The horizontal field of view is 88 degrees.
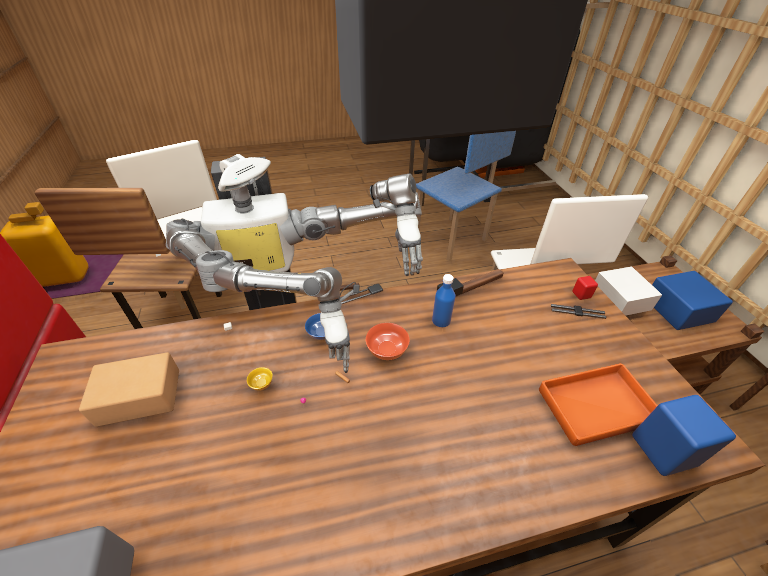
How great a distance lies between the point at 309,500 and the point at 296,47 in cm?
417.7

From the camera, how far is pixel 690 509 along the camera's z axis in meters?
1.77

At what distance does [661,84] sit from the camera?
2.48 meters

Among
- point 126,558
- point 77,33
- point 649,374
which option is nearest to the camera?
point 126,558

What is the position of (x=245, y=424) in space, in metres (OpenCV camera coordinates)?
(-0.412, 0.406, 1.187)

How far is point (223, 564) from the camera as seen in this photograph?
0.93 m

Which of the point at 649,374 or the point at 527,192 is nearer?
the point at 649,374

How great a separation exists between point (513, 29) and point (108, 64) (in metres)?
4.79

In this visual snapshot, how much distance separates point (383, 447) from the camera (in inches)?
44.93

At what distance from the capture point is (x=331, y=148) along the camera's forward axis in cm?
442.5

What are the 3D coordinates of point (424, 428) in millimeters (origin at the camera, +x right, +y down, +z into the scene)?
(120, 417, 1185)

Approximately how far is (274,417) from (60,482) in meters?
0.56

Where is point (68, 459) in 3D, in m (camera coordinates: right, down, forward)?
(-0.874, 0.475, 1.105)

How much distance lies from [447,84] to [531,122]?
0.137 feet

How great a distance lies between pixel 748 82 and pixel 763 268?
0.98 metres

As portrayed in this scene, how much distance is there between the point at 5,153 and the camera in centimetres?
303.6

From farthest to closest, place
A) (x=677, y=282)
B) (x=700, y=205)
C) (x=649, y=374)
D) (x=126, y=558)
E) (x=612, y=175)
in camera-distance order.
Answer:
1. (x=612, y=175)
2. (x=700, y=205)
3. (x=677, y=282)
4. (x=649, y=374)
5. (x=126, y=558)

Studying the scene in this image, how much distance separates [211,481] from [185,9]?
408.8 centimetres

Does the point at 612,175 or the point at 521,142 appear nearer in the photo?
the point at 612,175

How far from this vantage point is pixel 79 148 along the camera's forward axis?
13.334ft

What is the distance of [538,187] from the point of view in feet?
12.64

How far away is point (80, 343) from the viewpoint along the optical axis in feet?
4.59

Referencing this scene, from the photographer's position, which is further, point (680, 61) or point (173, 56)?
point (173, 56)
